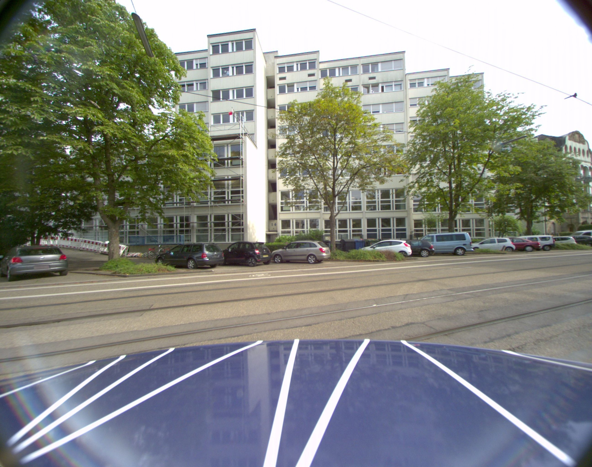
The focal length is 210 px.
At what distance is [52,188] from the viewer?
11.5m

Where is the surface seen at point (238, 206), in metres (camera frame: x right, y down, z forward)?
(-5.62, -2.81, 20.02)

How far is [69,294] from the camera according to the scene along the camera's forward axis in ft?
23.3

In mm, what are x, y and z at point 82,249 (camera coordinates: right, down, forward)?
(-19825, 1242, 19197)

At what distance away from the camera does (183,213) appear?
68.0ft

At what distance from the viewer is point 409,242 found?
26.4 meters

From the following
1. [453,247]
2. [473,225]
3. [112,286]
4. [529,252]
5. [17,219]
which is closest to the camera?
[112,286]

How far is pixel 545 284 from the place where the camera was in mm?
8174

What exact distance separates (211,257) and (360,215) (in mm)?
20909

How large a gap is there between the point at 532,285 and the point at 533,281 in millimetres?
1172

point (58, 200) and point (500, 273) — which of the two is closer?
point (500, 273)

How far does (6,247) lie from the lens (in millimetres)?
13313

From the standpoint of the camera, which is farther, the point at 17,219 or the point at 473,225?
the point at 473,225

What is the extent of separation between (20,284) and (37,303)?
492 cm

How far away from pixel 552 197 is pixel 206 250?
34426 mm

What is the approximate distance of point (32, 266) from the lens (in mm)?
8769

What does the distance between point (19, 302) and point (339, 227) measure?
30.2 m

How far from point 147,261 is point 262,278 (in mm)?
13417

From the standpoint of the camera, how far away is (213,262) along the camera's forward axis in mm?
11267

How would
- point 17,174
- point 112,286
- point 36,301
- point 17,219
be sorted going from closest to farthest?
1. point 36,301
2. point 112,286
3. point 17,174
4. point 17,219

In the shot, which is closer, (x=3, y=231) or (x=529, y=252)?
(x=3, y=231)

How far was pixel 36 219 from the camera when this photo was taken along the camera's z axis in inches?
480

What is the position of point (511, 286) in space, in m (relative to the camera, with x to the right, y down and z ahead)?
(8.17, 1.93, 7.92)
